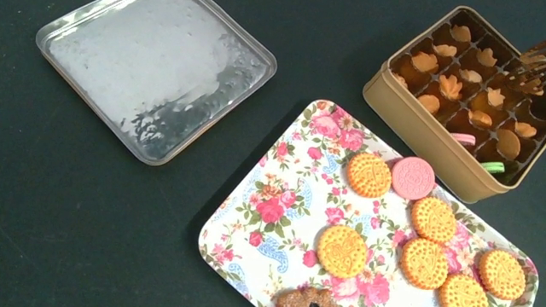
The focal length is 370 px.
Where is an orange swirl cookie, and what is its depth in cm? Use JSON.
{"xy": [368, 170], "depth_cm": 38.3}
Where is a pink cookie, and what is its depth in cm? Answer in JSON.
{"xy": [414, 176], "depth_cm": 38.7}
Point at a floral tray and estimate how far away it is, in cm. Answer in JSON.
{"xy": [293, 198], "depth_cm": 36.3}
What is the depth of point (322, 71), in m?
0.439
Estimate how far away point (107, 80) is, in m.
0.369
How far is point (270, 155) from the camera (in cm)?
36.8
